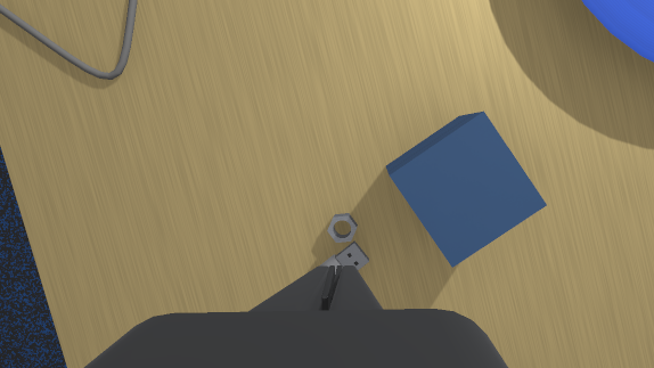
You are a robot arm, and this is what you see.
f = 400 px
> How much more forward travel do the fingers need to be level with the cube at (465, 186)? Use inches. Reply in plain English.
Something like 0.5 inches.
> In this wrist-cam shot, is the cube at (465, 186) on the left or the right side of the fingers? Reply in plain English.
Right.
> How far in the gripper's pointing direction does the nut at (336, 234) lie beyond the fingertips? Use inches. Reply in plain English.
2.2 inches more.
